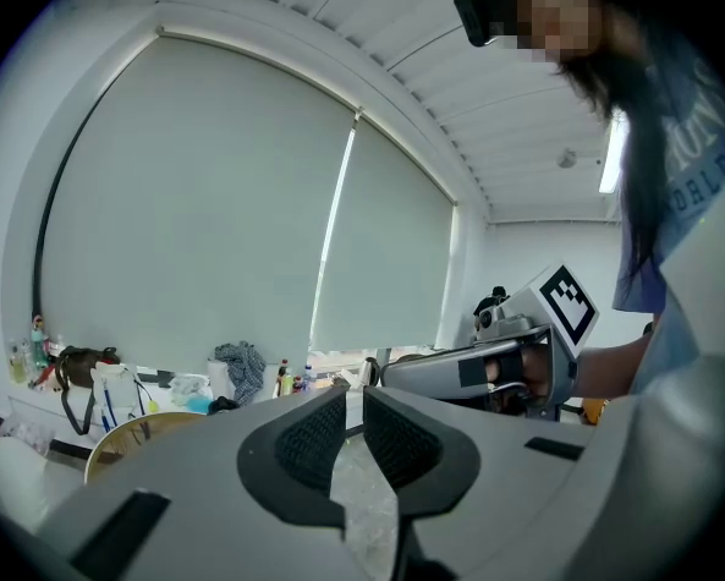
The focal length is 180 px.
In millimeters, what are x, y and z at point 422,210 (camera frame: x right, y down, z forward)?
(637, -841, 1832)

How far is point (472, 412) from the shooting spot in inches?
2.63

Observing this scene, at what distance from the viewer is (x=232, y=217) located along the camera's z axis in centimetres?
78.8

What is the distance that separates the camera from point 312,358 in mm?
1201

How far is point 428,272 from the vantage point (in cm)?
198.4

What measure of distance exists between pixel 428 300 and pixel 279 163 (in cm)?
187.1

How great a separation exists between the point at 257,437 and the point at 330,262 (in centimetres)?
116.4

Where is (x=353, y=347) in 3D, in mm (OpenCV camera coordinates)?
(-63, 439, 1366)

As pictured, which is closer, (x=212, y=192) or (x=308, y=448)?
(x=308, y=448)

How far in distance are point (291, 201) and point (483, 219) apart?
306.4 centimetres

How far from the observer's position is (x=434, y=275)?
2077 mm

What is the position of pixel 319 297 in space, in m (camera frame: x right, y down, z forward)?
(-0.271, 0.046, 1.147)

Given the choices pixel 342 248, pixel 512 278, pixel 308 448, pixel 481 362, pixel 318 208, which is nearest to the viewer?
pixel 308 448

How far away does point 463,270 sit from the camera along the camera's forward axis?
2200 millimetres

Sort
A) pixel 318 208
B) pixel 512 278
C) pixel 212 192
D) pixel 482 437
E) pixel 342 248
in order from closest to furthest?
pixel 482 437, pixel 212 192, pixel 318 208, pixel 342 248, pixel 512 278

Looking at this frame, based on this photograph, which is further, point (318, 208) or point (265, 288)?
point (318, 208)

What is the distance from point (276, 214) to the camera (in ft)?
3.065

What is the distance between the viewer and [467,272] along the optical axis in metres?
2.249

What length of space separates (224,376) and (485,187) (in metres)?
3.445

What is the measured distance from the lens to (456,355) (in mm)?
122

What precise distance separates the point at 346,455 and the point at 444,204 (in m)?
2.777

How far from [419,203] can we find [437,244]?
531mm

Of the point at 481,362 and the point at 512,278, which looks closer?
the point at 481,362
